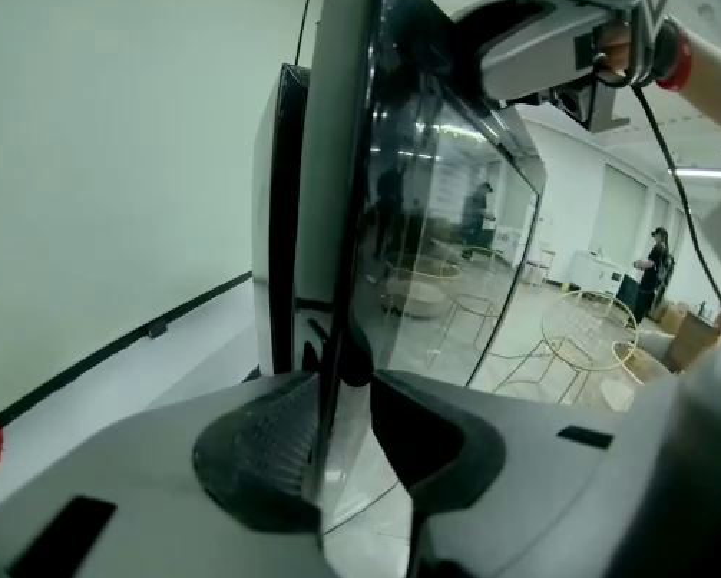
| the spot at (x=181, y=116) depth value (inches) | 16.9 |
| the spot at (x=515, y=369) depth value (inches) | 61.4 |
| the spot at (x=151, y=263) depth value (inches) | 20.4 |
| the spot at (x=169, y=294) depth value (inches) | 24.4 |
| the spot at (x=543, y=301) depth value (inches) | 111.6 |
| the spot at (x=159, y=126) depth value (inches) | 14.9 |
